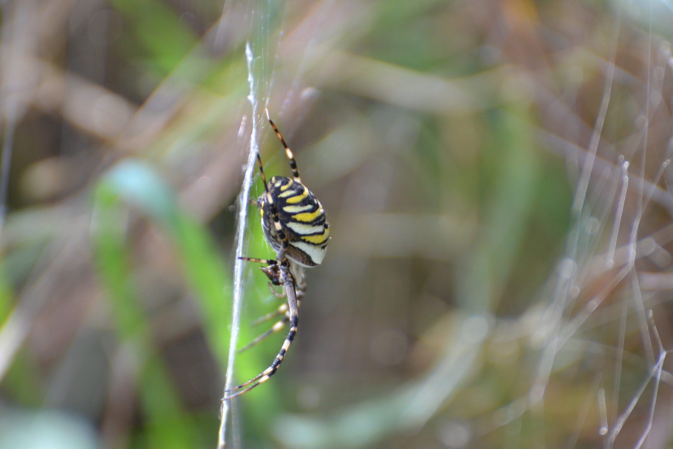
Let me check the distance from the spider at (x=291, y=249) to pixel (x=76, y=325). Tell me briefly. Somewhere around 6.1 cm.
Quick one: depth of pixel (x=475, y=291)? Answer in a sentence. The depth is 11.9 cm.
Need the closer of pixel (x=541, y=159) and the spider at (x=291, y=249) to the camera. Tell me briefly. the spider at (x=291, y=249)
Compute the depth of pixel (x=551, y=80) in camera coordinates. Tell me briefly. Approximately 11.7 cm.
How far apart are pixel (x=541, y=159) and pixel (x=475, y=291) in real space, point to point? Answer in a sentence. My estimate is 3.0 cm.
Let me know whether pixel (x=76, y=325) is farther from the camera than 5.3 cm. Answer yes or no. yes
